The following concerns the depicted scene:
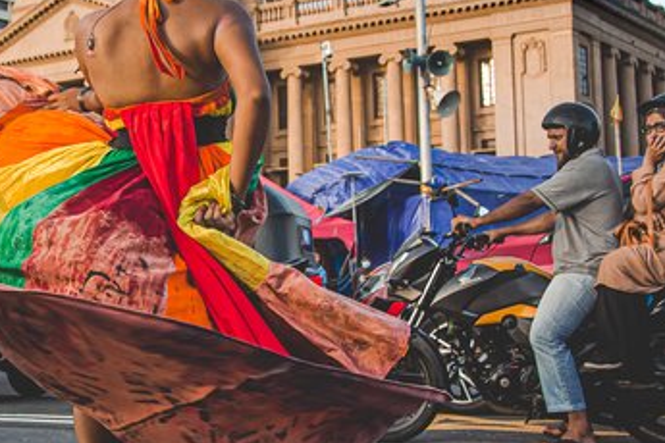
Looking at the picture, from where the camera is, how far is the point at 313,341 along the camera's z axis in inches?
102

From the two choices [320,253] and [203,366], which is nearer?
[203,366]

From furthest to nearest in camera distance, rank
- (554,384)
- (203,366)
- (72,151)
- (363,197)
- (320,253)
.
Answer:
(363,197)
(320,253)
(554,384)
(72,151)
(203,366)

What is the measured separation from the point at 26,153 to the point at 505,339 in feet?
12.4

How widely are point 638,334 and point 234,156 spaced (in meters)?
3.58

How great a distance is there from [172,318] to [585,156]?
3.79 m

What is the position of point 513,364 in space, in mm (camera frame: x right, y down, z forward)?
(1008, 801, 5949)

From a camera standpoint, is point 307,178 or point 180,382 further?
point 307,178

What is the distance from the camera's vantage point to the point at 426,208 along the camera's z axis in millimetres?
21221

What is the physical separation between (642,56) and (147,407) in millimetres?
62887

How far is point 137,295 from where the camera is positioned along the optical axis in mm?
2545

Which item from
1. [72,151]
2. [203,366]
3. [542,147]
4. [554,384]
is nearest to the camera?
[203,366]

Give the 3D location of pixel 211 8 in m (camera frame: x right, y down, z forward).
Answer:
(-0.32, -0.56, 2.81)

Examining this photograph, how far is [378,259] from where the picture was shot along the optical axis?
1107 inches

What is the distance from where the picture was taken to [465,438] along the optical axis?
6.26m

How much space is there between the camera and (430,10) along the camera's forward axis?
2140 inches

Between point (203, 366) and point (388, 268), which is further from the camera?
point (388, 268)

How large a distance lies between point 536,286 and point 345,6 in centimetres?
5344

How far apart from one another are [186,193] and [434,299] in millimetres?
3759

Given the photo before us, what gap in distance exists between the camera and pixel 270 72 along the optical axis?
61.0 m

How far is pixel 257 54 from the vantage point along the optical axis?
269 cm

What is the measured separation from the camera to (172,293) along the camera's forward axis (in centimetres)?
256

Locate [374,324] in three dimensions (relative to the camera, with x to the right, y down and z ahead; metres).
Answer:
(0.11, 0.26, 2.64)
